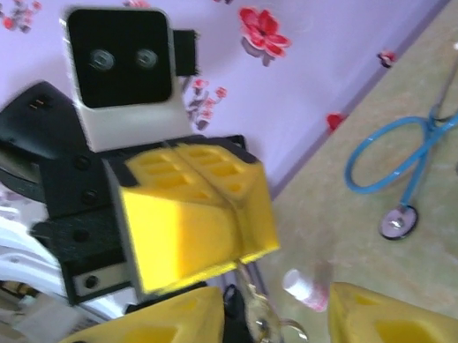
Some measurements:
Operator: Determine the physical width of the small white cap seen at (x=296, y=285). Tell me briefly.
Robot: Maybe 2.4 centimetres.
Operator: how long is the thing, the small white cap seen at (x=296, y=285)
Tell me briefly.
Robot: Approximately 3.6 centimetres.
